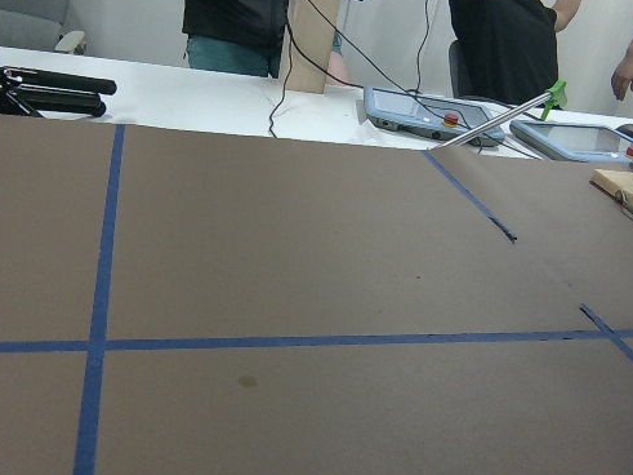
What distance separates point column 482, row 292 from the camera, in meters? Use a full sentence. Seen from the camera, point column 482, row 292 lies at a depth of 0.526 m.
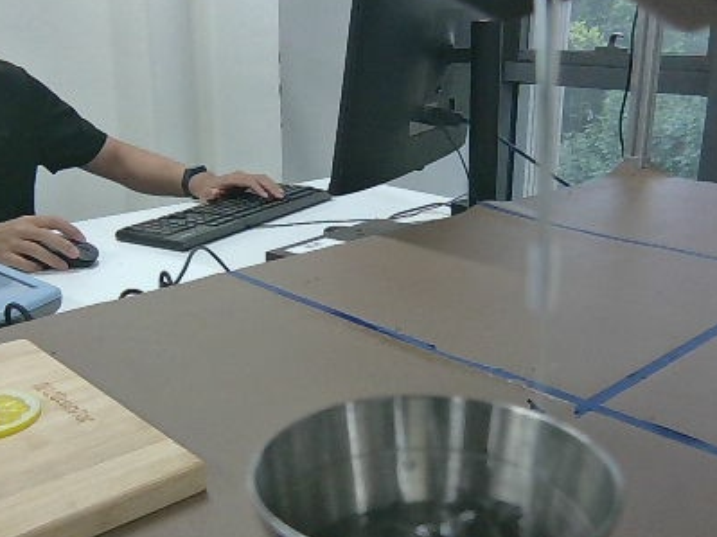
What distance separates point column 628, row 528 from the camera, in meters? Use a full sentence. Seen from the camera, point column 628, row 528 lies at a depth of 0.413 m.
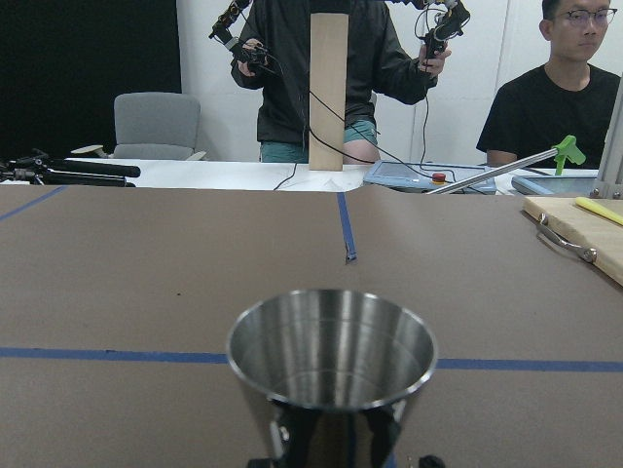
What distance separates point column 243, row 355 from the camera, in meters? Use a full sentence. Seen from the camera, point column 243, row 355 lies at a depth of 0.114 m.
